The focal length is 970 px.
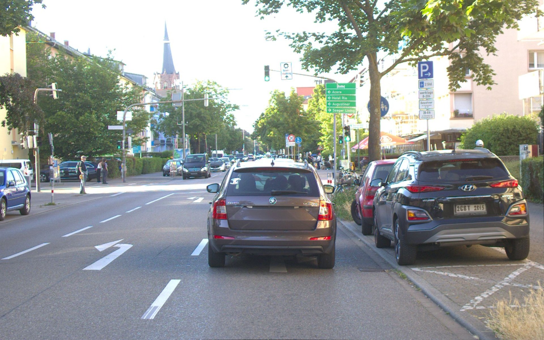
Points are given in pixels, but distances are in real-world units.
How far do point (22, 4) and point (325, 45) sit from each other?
10559mm

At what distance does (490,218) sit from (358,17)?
441 inches

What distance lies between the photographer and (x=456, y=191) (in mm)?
12910

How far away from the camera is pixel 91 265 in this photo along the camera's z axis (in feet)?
43.8

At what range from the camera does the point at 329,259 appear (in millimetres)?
12712

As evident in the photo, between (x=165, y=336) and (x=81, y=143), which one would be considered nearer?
(x=165, y=336)

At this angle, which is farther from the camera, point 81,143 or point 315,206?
point 81,143

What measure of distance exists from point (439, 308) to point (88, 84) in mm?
67764

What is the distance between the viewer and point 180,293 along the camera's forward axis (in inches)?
421

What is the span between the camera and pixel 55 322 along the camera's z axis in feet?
28.9

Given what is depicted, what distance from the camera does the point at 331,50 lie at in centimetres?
2606

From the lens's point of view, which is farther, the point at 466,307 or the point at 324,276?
the point at 324,276

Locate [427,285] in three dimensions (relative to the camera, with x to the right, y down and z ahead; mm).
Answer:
(1891, 1412, 11649)

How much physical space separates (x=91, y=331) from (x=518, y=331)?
3.60 meters

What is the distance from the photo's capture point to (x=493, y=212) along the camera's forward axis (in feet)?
42.4

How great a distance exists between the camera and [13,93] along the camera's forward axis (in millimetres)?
40637

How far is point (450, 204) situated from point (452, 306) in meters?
3.19

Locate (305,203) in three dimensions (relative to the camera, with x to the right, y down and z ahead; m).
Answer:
(0.44, 0.46, 12.06)

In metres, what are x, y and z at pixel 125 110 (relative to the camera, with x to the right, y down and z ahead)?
(-11.24, -4.36, 75.42)

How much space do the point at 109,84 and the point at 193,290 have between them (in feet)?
209

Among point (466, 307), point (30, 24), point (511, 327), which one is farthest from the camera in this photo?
point (30, 24)

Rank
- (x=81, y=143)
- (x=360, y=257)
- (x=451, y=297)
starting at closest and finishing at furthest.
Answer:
(x=451, y=297), (x=360, y=257), (x=81, y=143)

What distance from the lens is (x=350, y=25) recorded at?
26.4 meters
